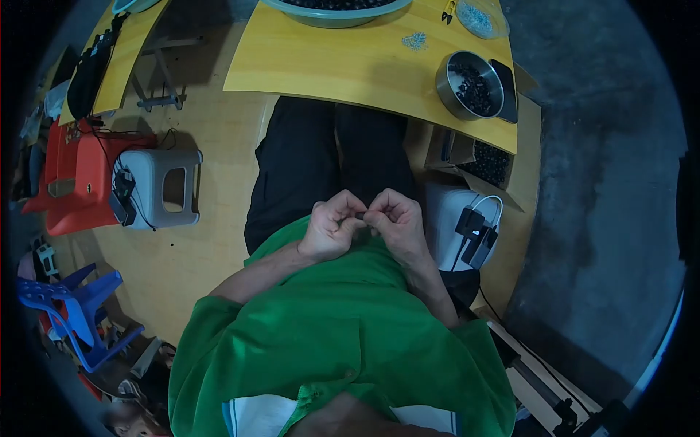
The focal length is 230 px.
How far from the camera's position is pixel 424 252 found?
10.94 inches

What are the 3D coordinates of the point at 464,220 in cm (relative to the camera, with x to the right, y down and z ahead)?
(31.7, 3.6, 57.9)

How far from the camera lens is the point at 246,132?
783 millimetres

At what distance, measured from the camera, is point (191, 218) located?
71.4cm

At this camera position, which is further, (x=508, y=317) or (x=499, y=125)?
(x=508, y=317)

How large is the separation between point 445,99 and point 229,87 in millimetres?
382

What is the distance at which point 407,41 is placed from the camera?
324mm

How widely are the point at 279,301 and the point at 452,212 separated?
0.532 meters

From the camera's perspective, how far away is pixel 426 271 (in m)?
0.286

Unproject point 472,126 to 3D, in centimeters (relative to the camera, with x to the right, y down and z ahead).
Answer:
(22.9, -15.5, 36.4)

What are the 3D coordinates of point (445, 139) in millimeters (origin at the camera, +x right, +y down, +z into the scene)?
(326, -241, 711)

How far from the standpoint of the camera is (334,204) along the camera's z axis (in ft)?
0.903

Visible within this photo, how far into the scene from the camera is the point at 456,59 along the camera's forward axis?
336mm

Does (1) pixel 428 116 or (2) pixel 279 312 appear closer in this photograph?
(2) pixel 279 312

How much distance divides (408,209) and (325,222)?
10.5cm

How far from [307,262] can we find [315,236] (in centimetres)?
4.2

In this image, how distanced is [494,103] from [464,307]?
87.6 cm

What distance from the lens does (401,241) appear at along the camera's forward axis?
26.7 cm

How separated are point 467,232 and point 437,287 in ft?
1.134

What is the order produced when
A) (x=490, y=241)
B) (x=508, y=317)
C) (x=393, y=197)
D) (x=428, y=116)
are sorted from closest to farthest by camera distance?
(x=393, y=197) → (x=428, y=116) → (x=490, y=241) → (x=508, y=317)

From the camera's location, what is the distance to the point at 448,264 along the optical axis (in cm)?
61.6

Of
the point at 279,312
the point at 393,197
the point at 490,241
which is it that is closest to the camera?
the point at 279,312
